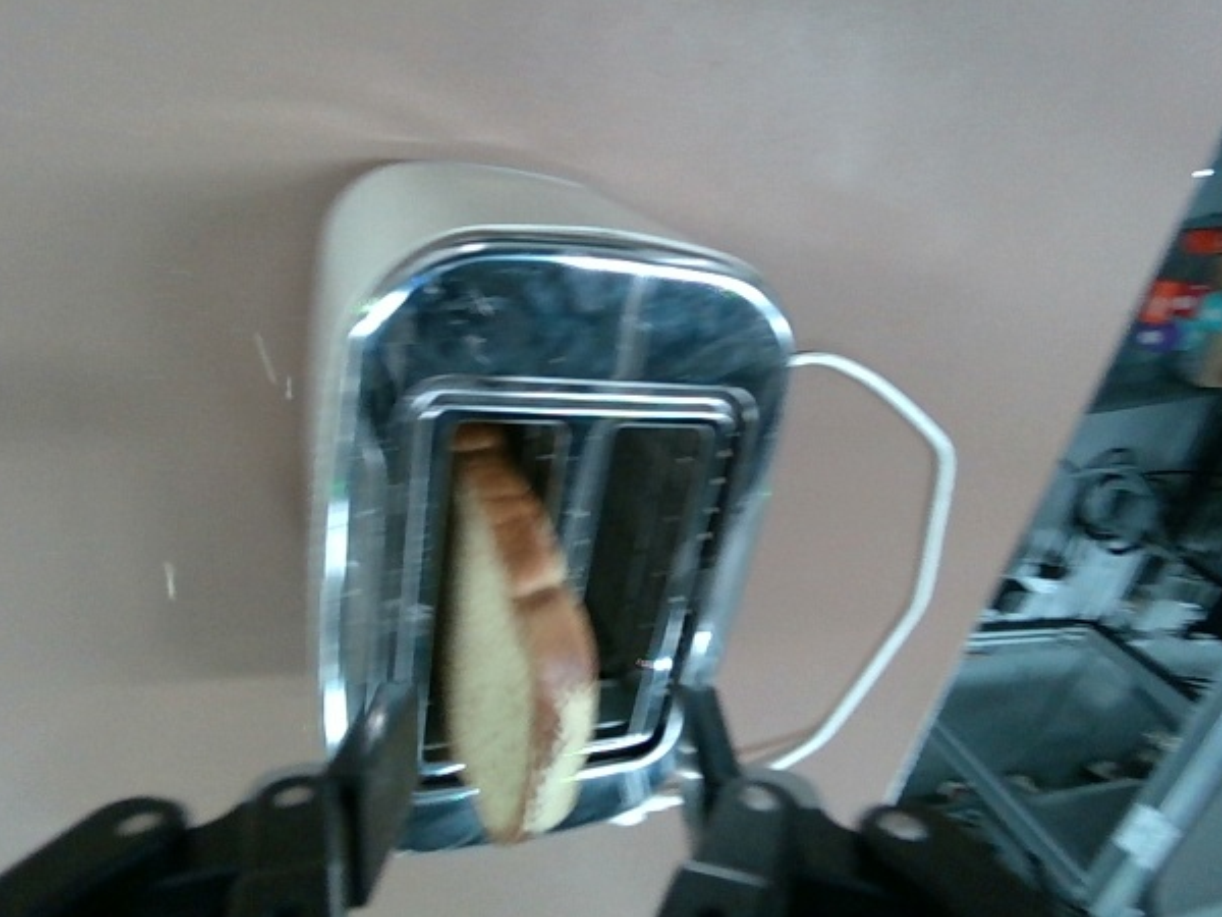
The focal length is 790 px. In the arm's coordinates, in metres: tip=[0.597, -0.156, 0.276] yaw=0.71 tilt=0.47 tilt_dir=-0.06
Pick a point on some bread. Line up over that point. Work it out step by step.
Bread: pixel (510, 663)
Going straight down, the gripper lands at: (468, 523)
Gap right in the image ~ 0.002 m
Gap up in the image ~ -0.023 m
Image right, in the arm's axes = (cos(yaw), sin(yaw)) = (cos(0.71), sin(0.71)) = (0.758, 0.652)
Image up, in the arm's axes = (-sin(yaw), cos(yaw)) = (-0.652, 0.758)
Move = gap right * image right + gap up * image up = 0.002 * (0.758, 0.652) + (-0.023) * (-0.652, 0.758) = (0.017, -0.016) m
New position = tip + move = (0.597, -0.156) + (0.017, -0.016) = (0.614, -0.172) m
Distance to move = sqrt(0.017**2 + (-0.016)**2) = 0.023 m
Lined up before moving (within 0.02 m)? 0.023 >= 0.02, so no
